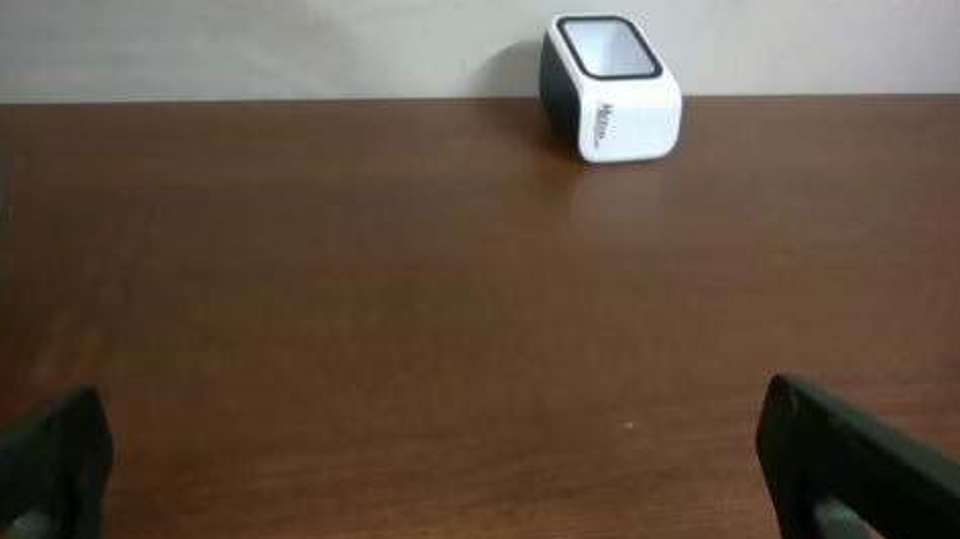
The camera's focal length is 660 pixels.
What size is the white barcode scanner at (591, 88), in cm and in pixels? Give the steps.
Real span ≈ 12.0 cm
Edge pixels: (540, 88), (678, 88)
Span in the image = 678 − 540 = 138 px
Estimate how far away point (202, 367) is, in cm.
33.3
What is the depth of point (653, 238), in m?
0.46
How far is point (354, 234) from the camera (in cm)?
44.2
